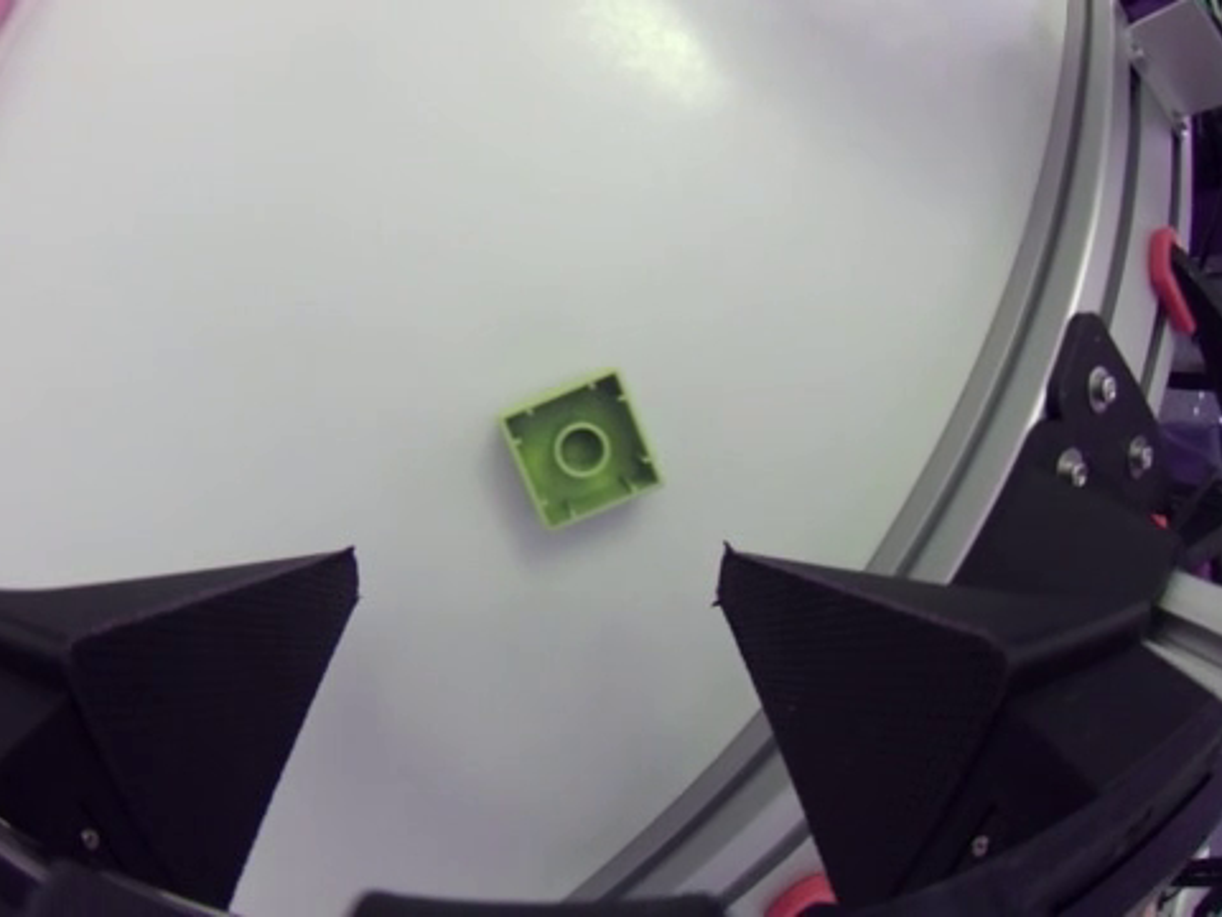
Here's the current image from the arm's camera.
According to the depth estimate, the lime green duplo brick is 0.144 meters from the camera.
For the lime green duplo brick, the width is 0.031 meters.
